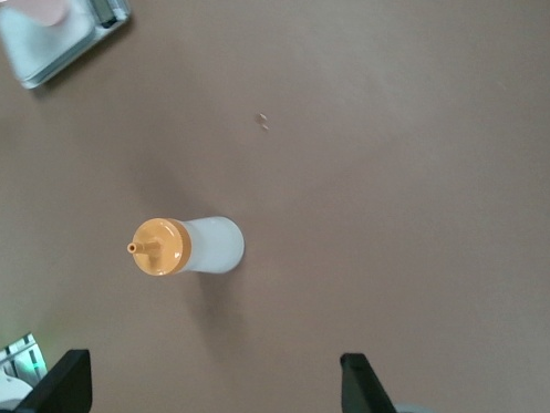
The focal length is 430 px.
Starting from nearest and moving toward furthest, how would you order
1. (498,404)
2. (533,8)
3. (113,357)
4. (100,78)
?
(498,404), (533,8), (113,357), (100,78)

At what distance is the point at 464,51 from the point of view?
49.4cm

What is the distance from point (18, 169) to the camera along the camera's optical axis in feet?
2.110

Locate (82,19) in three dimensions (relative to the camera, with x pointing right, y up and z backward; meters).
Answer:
(-0.278, 0.270, -0.597)

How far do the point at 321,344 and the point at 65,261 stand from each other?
1.246 feet

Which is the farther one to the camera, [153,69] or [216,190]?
[153,69]

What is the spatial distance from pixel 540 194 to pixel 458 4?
232 millimetres

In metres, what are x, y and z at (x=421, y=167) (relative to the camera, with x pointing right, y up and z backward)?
(0.163, 0.044, -0.492)

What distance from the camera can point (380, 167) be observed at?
0.503 metres

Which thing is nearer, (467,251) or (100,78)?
(467,251)

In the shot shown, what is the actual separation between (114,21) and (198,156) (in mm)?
241

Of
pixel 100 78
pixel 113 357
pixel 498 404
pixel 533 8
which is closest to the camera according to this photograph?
pixel 498 404

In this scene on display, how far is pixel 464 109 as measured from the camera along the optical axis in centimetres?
48.7

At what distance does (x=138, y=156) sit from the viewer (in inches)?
23.17

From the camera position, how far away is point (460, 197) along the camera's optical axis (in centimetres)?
47.8

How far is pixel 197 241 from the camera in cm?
41.7

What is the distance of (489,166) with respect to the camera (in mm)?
474

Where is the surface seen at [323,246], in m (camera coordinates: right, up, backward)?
(0.056, -0.047, -0.509)

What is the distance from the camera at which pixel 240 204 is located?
21.34 inches

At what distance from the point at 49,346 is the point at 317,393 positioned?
38.7 centimetres

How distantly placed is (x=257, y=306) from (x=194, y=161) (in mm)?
206

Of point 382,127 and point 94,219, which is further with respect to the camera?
point 94,219

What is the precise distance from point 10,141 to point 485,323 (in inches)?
27.82
